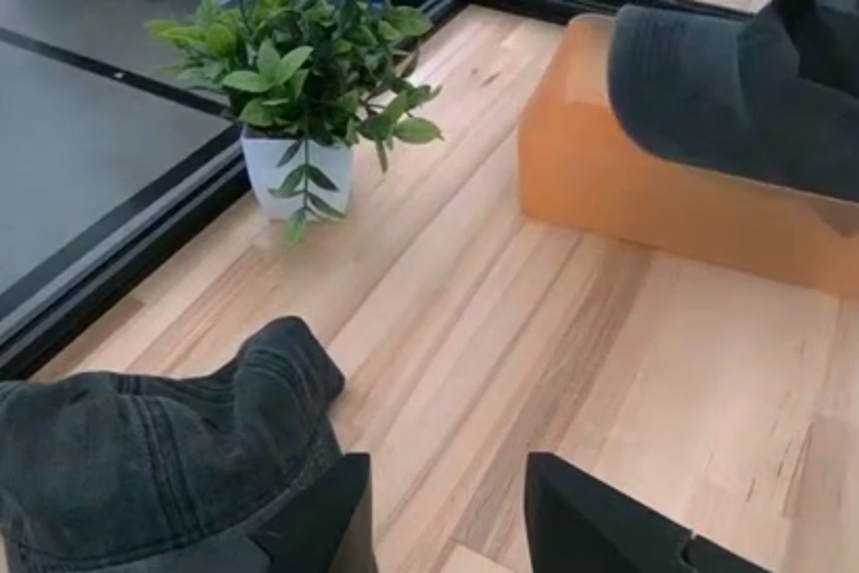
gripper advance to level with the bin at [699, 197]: 317 millimetres
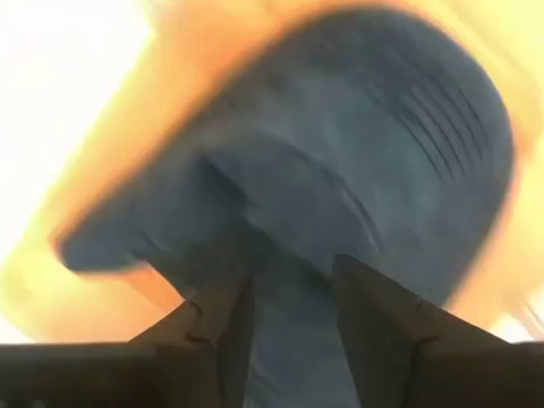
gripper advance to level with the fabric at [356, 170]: 55 millimetres
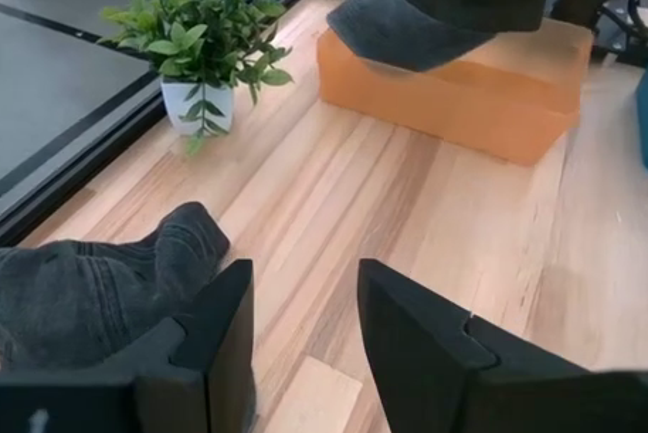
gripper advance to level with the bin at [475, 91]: 328 millimetres
